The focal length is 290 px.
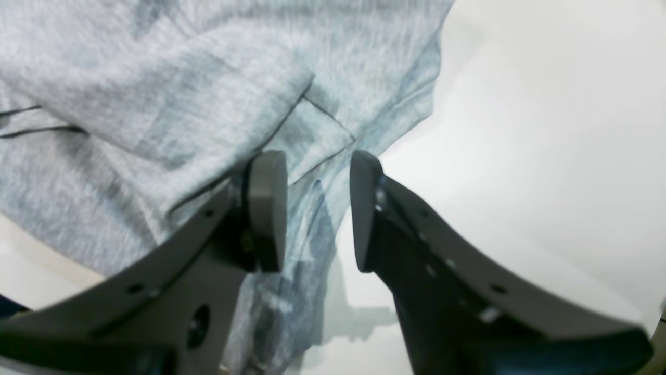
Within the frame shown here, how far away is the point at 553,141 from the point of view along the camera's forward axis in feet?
0.639

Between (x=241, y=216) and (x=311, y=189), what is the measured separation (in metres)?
0.082

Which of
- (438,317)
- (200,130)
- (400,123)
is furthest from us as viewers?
(400,123)

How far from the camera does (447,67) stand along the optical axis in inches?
6.83

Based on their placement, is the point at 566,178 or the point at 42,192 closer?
the point at 42,192

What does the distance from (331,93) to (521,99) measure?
0.425 feet

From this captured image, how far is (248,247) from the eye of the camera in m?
0.089

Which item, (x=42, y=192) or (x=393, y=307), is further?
(x=393, y=307)

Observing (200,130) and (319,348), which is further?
(319,348)

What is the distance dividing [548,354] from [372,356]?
0.175m

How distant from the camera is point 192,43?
113mm

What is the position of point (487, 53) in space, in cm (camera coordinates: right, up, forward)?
(9.6, 8.4, 17.7)

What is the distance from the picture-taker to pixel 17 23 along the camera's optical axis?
0.432ft

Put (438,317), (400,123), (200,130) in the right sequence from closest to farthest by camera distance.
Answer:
(438,317) < (200,130) < (400,123)

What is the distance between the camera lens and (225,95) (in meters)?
0.120

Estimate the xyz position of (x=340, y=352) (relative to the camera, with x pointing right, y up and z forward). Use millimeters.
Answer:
(4, -107, 186)

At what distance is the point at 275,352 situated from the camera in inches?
6.61

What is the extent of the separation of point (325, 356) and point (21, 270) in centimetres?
17.8

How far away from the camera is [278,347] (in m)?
0.168

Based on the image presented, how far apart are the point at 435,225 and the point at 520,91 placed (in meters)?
0.164

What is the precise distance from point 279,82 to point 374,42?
0.061 meters

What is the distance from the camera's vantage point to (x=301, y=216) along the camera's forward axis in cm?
16.3

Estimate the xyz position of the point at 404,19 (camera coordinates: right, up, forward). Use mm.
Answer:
(36, 87, 146)
